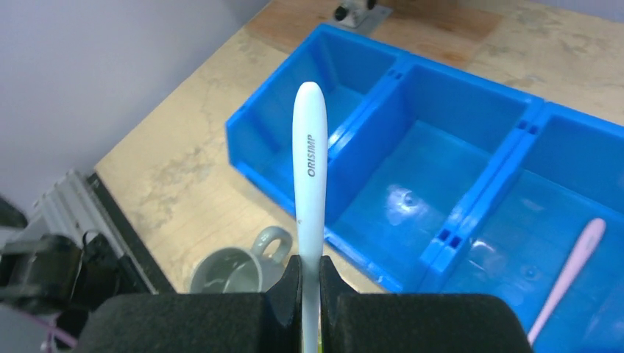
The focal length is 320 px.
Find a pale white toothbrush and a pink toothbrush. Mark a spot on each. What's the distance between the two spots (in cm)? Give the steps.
Pale white toothbrush: at (308, 113), depth ≈ 13.1 cm
Pink toothbrush: at (592, 233), depth ≈ 33.5 cm
Difference in the image plane ≈ 30.8 cm
Depth difference = 33.5 − 13.1 = 20.4 cm
Straight-line distance = √(difference in the image plane² + depth difference²) = √(30.8² + 20.4²) = 36.9 cm
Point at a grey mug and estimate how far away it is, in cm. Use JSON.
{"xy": [237, 270], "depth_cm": 42.1}
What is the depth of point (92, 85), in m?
0.587
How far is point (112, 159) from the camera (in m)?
0.631
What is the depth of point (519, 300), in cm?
3.4
